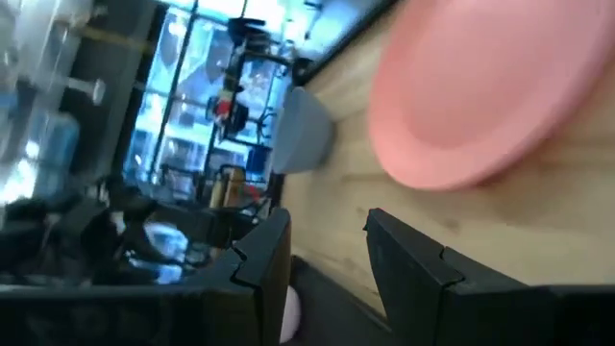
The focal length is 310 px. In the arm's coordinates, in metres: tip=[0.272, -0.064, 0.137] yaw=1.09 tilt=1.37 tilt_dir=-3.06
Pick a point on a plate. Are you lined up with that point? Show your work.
Plate: at (480, 86)
Going straight down, the gripper lands at: (613, 272)
Offset right in the image ≈ -0.016 m
Offset up in the image ≈ 0.156 m
Image right, in the arm's axes = (cos(yaw), sin(yaw)) = (cos(1.09), sin(1.09)) = (0.462, 0.887)
Image up, in the arm's axes = (-sin(yaw), cos(yaw)) = (-0.887, 0.462)
Move = offset right * image right + offset up * image up = -0.016 * (0.462, 0.887) + 0.156 * (-0.887, 0.462) = (-0.146, 0.058) m
New position = tip + move = (0.272, -0.064) + (-0.146, 0.058) = (0.126, -0.006) m
Distance to move = sqrt((-0.146)^2 + 0.058^2) = 0.157 m
Lined up (within 0.02 m)? 0.157 >= 0.02, so no
